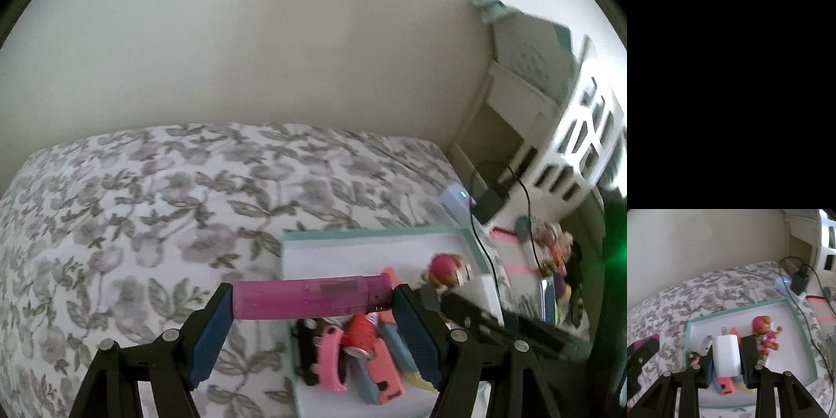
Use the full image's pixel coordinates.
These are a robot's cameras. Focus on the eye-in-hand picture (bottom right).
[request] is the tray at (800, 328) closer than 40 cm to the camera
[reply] yes
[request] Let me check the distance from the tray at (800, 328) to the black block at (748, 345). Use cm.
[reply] 14.4
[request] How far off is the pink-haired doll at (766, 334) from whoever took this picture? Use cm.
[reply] 17.7
